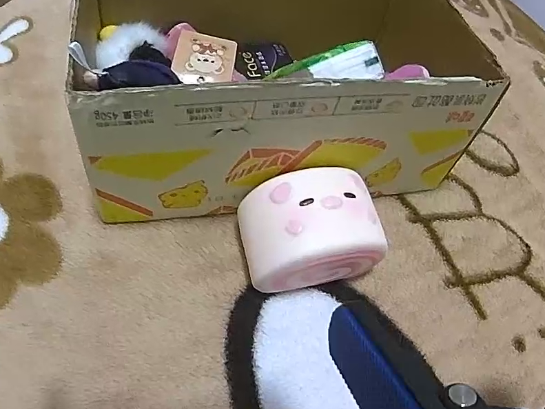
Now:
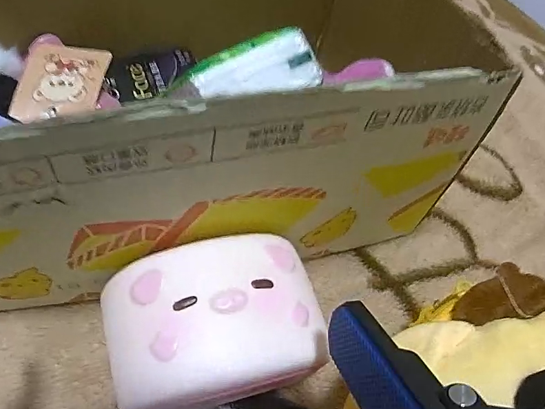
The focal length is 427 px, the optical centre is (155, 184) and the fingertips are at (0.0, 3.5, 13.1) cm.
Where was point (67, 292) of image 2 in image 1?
[211, 204]
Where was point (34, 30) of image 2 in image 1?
[175, 18]
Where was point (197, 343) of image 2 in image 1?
[314, 225]
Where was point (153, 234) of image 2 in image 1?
[285, 160]
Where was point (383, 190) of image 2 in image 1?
[419, 149]
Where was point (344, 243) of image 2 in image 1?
[391, 187]
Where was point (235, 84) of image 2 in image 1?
[333, 73]
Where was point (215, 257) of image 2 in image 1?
[322, 177]
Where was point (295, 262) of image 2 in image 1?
[365, 189]
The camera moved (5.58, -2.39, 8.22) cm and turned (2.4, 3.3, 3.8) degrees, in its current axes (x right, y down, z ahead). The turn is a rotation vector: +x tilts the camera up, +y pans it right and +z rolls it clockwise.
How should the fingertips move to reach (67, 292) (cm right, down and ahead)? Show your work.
In image 1: (211, 204)
Lens distortion: small
Corrected for the turn = (211, 204) rotated by (-2.4, -3.3, -3.8) degrees = (188, 219)
Parallax in x = 188 - 67 = 121 px
Pixels from centre = 188 - 155 = 33 px
Depth = (focal length * move right - pixels from centre * move ahead) / parallax = (427 * 5.58 - 33 * 8.22) / 121 = (2382.66 - 271.26) / 121 = 2111.4 / 121 = 17.4 cm
Right of the camera: about -3.7 cm
Down from the camera: about 4.6 cm
From the fingertips = (right, down, depth) - fingertips = (-3.7, 4.6, 17.4) - (0.0, 3.5, 13.1) = (-3.7, 1.1, 4.3) cm
If I closed now, would that point be between the fingertips? no
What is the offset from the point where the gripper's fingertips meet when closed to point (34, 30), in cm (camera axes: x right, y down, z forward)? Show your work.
In image 1: (175, 18)
Lens distortion: too large to triangulate
Depth: about 22.1 cm
Right of the camera: about -6.8 cm
Down from the camera: about -8.6 cm
From the fingertips = (right, down, depth) - fingertips = (-6.8, -8.6, 22.1) - (0.0, 3.5, 13.1) = (-6.8, -12.1, 9.0) cm
If I closed now, would that point be between the fingertips? no
